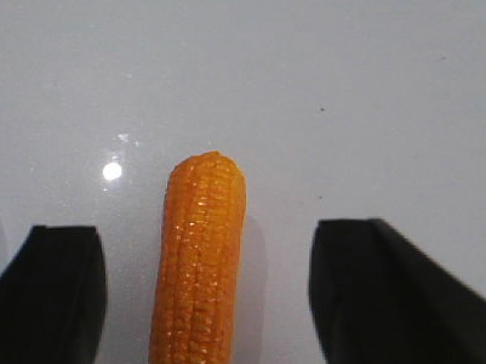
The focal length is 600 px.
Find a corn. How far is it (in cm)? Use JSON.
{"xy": [190, 340], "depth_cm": 27.4}
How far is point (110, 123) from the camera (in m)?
0.401
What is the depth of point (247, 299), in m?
0.325
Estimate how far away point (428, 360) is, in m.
0.080
